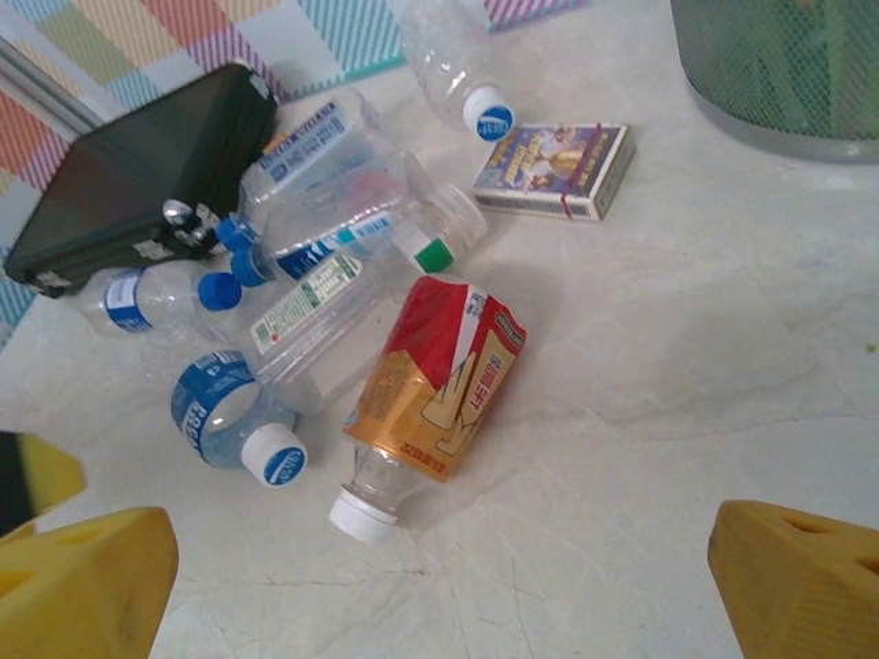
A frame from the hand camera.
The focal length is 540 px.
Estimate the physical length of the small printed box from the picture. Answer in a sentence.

The physical length of the small printed box comes to roughly 9 cm.

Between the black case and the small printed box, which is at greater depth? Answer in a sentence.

Looking at the black case and the small printed box, the one further back is the black case.

